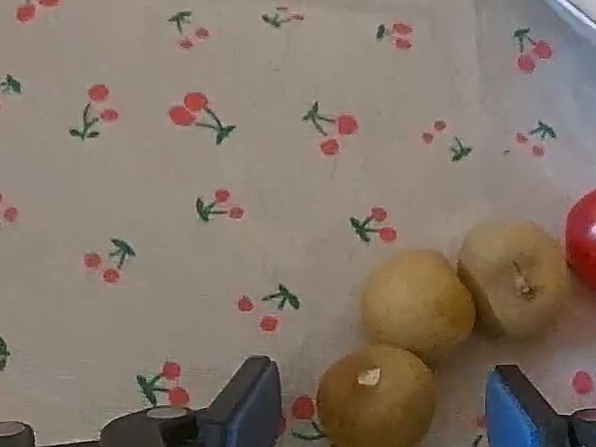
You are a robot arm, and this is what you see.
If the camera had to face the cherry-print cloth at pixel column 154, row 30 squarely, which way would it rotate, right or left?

left

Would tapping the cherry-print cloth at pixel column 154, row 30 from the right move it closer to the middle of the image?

no

